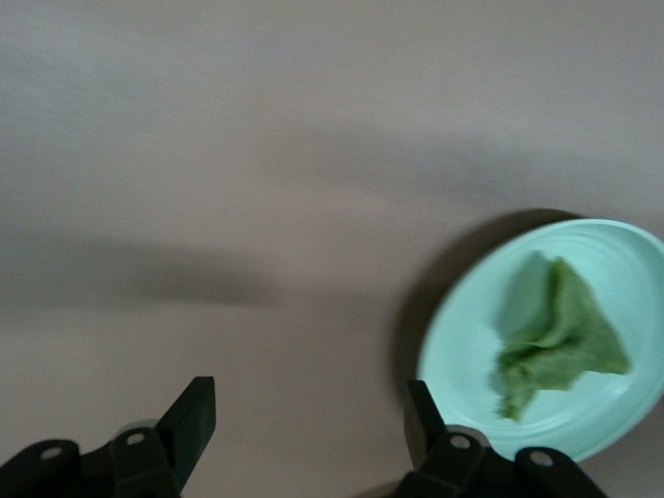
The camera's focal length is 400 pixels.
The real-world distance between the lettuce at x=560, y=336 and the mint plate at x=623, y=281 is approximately 57 millimeters.
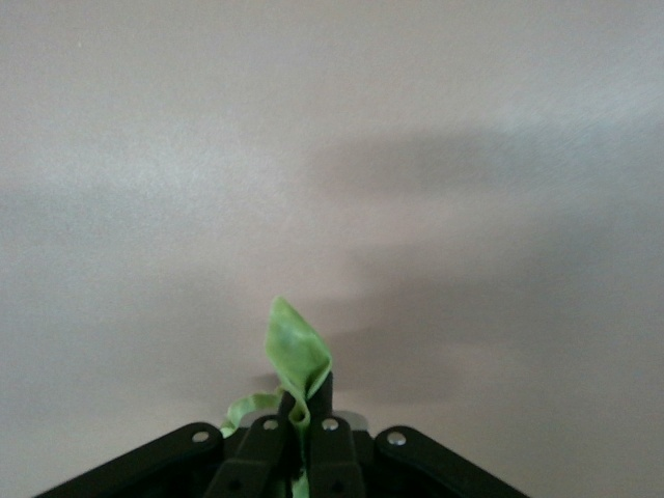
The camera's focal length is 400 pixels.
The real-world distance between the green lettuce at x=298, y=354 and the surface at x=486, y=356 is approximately 132 millimeters.
